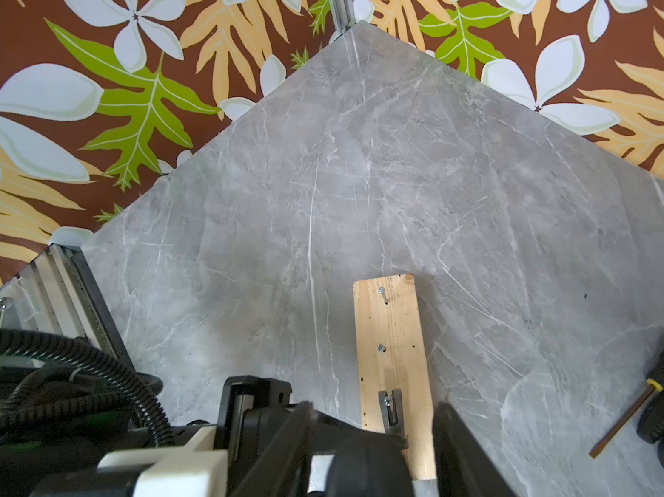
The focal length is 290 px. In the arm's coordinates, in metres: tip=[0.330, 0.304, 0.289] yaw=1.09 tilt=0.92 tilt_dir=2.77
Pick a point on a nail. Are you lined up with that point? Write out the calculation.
Nail: at (388, 400)
Where the gripper would land if lowered straight down: (404, 407)
Gap right in the image ≈ -0.018 m
Gap up in the image ≈ 0.006 m
Image right, in the arm's axes = (cos(yaw), sin(yaw)) = (cos(1.09), sin(1.09)) = (0.462, 0.887)
Image up, in the arm's axes = (-sin(yaw), cos(yaw)) = (-0.887, 0.462)
Move = gap right × image right + gap up × image up = -0.018 × (0.462, 0.887) + 0.006 × (-0.887, 0.462) = (-0.014, -0.013) m
New position = tip + move = (0.330, 0.304) + (-0.014, -0.013) = (0.316, 0.291) m
Distance to move = √((-0.014)² + (-0.013)²) = 0.019 m
Lined up (within 0.02 m)? 0.019 < 0.02, so yes
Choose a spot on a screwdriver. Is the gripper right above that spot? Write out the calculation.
Screwdriver: at (622, 424)
Where the gripper would land if lowered straight down: (404, 407)
Gap right in the image ≈ 0.228 m
Gap up in the image ≈ -0.014 m
Image right, in the arm's axes = (cos(yaw), sin(yaw)) = (cos(1.09), sin(1.09)) = (0.462, 0.887)
Image up, in the arm's axes = (-sin(yaw), cos(yaw)) = (-0.887, 0.462)
Move = gap right × image right + gap up × image up = 0.228 × (0.462, 0.887) + (-0.014) × (-0.887, 0.462) = (0.118, 0.196) m
New position = tip + move = (0.330, 0.304) + (0.118, 0.196) = (0.448, 0.500) m
Distance to move = √(0.118² + 0.196²) = 0.229 m
Lined up (within 0.02 m)? 0.229 ≥ 0.02, so no
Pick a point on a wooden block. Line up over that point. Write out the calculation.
Wooden block: at (391, 336)
Where the gripper would land if lowered straight down: (404, 407)
Gap right in the image ≈ -0.013 m
Gap up in the image ≈ 0.070 m
Image right, in the arm's axes = (cos(yaw), sin(yaw)) = (cos(1.09), sin(1.09)) = (0.462, 0.887)
Image up, in the arm's axes = (-sin(yaw), cos(yaw)) = (-0.887, 0.462)
Move = gap right × image right + gap up × image up = -0.013 × (0.462, 0.887) + 0.070 × (-0.887, 0.462) = (-0.068, 0.021) m
New position = tip + move = (0.330, 0.304) + (-0.068, 0.021) = (0.262, 0.325) m
Distance to move = √((-0.068)² + 0.021²) = 0.071 m
Lined up to begin with (within 0.02 m)? 0.071 ≥ 0.02, so no
